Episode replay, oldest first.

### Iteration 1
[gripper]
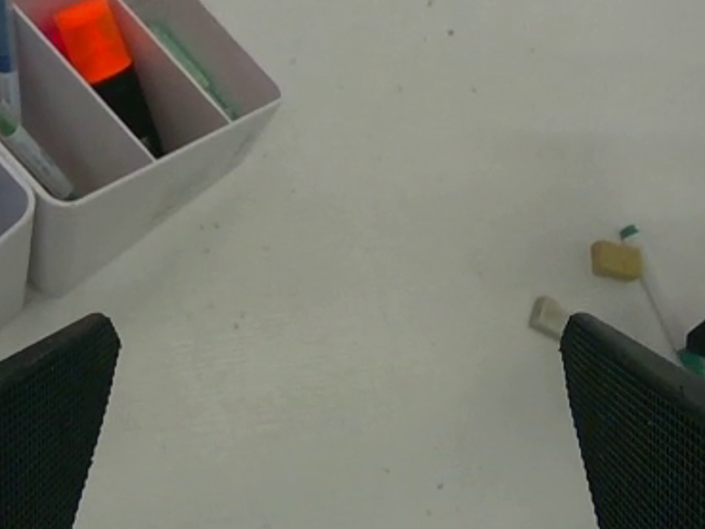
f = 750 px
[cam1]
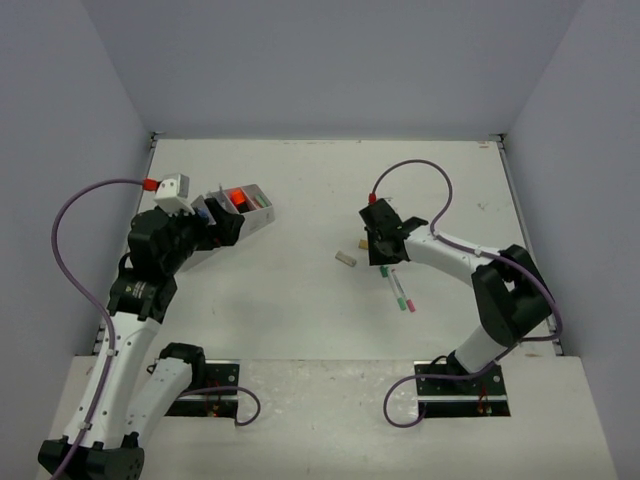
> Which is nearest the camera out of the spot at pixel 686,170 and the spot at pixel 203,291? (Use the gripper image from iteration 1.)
spot at pixel 203,291

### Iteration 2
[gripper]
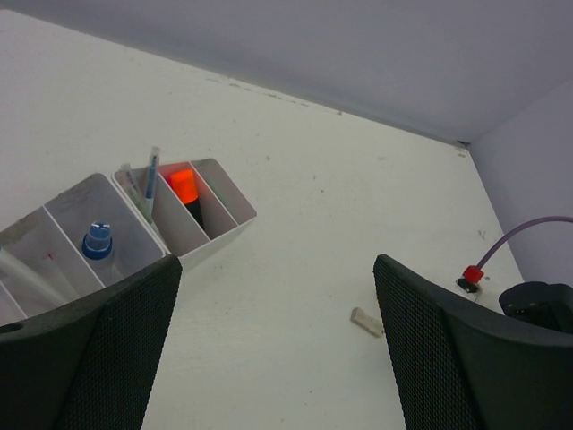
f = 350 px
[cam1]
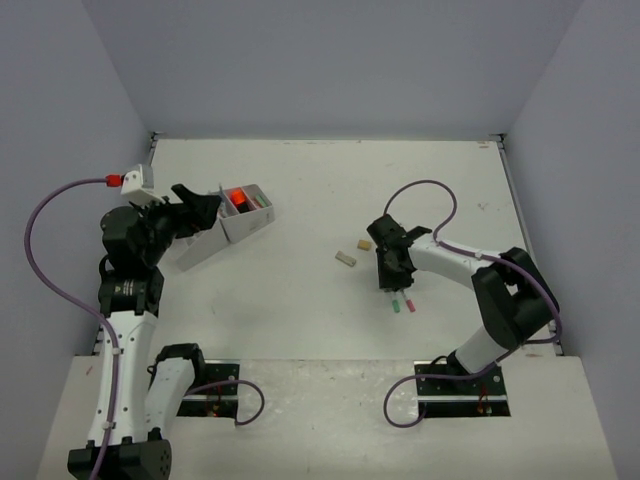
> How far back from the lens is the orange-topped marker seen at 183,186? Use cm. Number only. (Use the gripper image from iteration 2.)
37.1
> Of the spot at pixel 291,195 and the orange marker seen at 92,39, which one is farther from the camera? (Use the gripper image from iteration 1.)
spot at pixel 291,195
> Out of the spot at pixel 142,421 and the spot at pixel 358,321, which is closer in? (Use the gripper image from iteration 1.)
spot at pixel 142,421
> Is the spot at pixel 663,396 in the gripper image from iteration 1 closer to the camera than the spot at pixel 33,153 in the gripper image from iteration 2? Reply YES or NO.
YES
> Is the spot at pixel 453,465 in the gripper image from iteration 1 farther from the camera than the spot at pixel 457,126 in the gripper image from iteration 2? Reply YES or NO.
NO
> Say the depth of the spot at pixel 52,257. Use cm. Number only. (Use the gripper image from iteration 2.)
35.6
